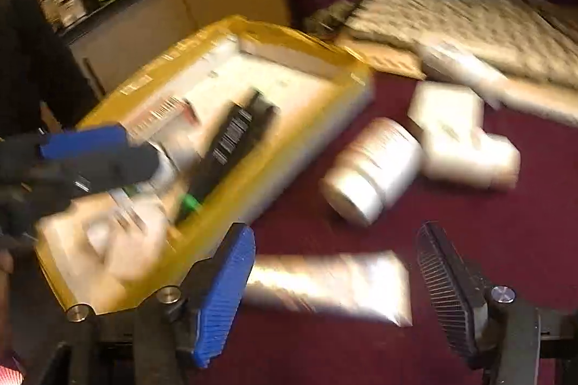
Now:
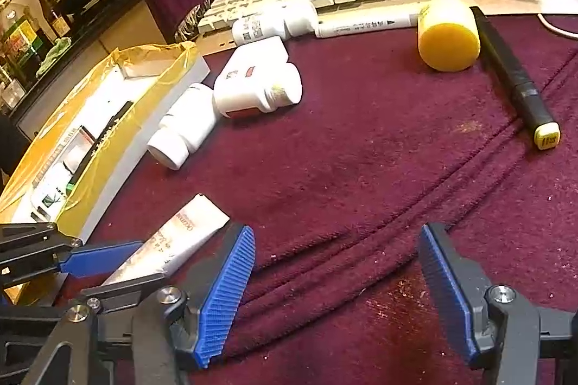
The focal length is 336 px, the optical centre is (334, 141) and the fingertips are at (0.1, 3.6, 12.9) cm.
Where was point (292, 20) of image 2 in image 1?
[491, 79]
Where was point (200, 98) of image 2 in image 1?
[406, 148]
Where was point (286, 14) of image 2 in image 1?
[481, 68]
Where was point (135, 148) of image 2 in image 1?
[289, 170]
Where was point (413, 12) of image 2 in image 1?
out of view
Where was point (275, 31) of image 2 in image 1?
[471, 84]
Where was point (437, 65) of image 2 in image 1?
out of view
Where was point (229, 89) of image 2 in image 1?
[451, 153]
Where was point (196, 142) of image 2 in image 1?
[391, 199]
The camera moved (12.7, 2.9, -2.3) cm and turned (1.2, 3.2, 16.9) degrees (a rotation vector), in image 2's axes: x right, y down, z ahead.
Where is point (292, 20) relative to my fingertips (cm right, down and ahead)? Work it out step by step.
Match in image 1: (491, 79)
Lens distortion: too large to triangulate
Depth: about 27.8 cm
Right of the camera: about -3.7 cm
Down from the camera: about -10.6 cm
Offset = (right, down, depth) - fingertips = (-3.7, -10.6, 27.8) - (0.1, 3.6, 12.9) = (-3.8, -14.2, 14.9) cm
Between the fingers? no
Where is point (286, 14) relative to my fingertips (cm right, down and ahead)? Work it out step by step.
Match in image 1: (481, 68)
Lens distortion: too large to triangulate
Depth: about 27.9 cm
Right of the camera: about -4.2 cm
Down from the camera: about -11.2 cm
Offset = (right, down, depth) - fingertips = (-4.2, -11.2, 27.9) - (0.1, 3.6, 12.9) = (-4.3, -14.8, 15.0) cm
Between the fingers? no
